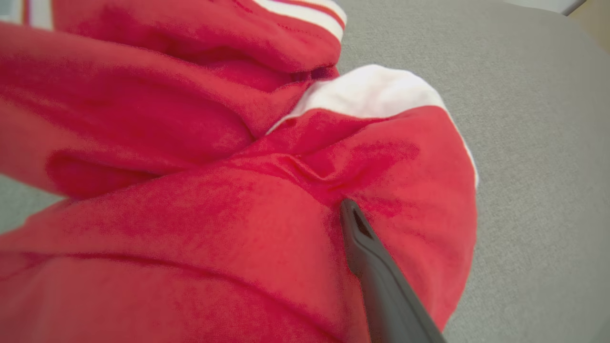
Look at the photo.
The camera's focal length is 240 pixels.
(1) Any idea how far the spot at (496, 31) is from the spot at (415, 35) (mm)? Leave out the unit.
Solution: 123
(2) how far away is the spot at (465, 79) from the spot at (463, 47)
Give it in mm. Leave out the unit.
Solution: 46
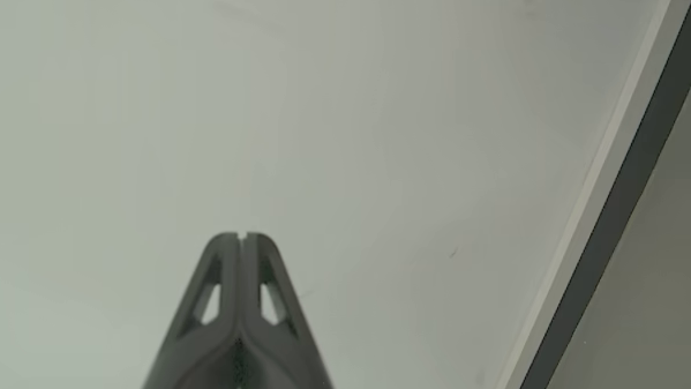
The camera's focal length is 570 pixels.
(3) Any idea how far the spot at (631, 304) is from the spot at (125, 245) (mm)? Leave out the unit.
Solution: 576
(4) how far away is the spot at (640, 267) from the spot at (235, 117)
Give it in mm. Leave out the unit.
Solution: 483
